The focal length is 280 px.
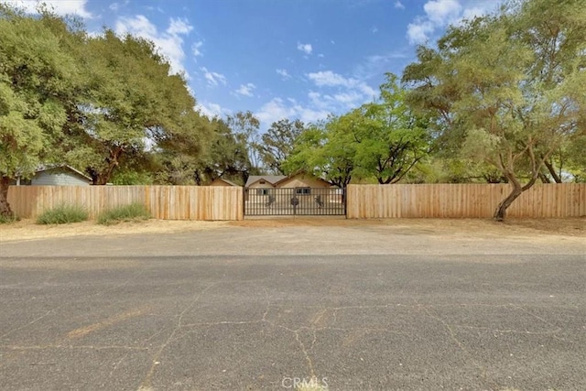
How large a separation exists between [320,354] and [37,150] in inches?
466

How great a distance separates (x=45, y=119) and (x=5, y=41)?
267 centimetres

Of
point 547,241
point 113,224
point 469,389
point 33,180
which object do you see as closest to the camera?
point 469,389

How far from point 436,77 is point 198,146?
13.1 metres

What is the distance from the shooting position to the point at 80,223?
34.8 feet

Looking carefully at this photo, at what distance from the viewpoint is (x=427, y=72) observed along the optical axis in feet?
39.7

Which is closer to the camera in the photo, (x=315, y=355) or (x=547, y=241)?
(x=315, y=355)

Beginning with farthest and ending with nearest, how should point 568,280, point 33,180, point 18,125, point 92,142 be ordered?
point 33,180
point 92,142
point 18,125
point 568,280

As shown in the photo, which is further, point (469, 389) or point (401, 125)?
point (401, 125)

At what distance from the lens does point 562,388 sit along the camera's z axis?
191 cm

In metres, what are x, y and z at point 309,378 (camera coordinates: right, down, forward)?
(0.12, 1.32, 2.04)

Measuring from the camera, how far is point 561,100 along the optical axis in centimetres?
858

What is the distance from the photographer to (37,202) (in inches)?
466

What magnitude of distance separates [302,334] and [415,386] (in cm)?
103

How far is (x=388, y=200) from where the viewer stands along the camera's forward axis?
508 inches

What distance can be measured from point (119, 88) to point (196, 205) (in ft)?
20.6

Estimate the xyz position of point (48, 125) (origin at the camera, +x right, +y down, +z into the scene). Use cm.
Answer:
(-872, -249, 1009)

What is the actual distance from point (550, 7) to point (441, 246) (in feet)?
31.0

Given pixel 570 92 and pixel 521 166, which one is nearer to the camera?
pixel 570 92

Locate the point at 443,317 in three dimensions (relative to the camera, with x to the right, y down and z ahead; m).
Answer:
(1.58, 1.28, 2.97)

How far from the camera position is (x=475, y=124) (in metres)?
9.99

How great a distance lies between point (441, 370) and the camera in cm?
212

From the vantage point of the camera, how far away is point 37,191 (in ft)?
39.1
